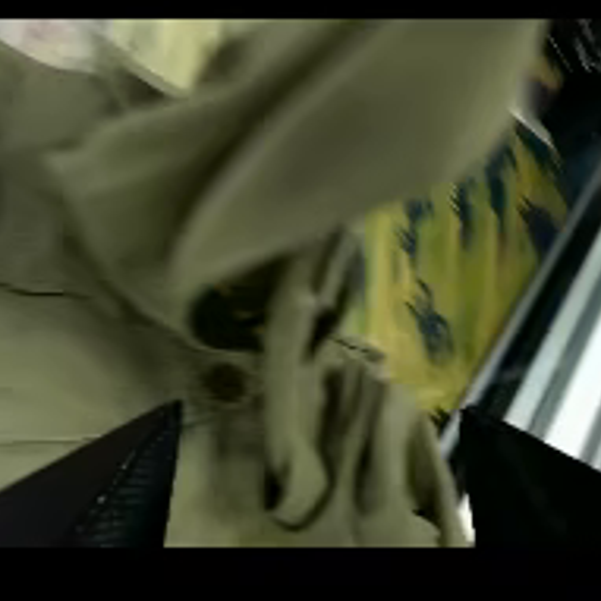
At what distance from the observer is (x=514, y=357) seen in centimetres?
64.3

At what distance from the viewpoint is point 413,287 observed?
23.14 inches

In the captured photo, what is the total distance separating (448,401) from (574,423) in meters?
0.17

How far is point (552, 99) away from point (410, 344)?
318 mm

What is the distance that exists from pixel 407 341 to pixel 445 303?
0.196 ft

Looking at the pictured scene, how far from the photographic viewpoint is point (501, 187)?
697mm

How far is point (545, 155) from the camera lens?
0.76 meters

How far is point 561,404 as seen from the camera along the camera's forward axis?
666 mm

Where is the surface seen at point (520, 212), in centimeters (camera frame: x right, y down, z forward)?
(20.6, -8.2, 70.5)

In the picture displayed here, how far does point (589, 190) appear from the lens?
793 millimetres

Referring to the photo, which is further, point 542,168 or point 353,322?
point 542,168

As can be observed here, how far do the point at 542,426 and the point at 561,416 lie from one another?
3.2 centimetres

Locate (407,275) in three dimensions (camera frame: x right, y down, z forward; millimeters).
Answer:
(83, -20, 588)

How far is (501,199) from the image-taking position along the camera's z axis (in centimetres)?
69.2

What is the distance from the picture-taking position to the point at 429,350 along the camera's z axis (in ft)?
1.90

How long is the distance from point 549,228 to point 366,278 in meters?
0.26

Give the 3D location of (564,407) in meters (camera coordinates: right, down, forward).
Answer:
(0.234, 0.095, 0.668)

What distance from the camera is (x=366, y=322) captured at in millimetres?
545

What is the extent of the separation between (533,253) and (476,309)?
11.2 cm

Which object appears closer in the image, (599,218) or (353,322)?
(353,322)
